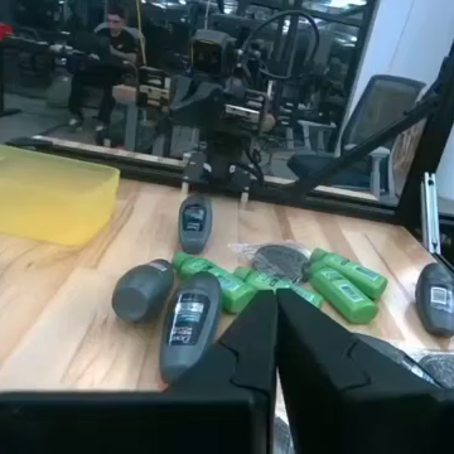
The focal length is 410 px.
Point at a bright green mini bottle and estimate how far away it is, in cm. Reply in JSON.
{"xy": [371, 283], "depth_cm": 48.4}
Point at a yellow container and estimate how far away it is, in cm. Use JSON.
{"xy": [32, 194], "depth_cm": 44.6}
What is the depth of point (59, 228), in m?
0.465
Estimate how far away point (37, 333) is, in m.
0.334
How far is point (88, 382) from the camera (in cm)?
29.8
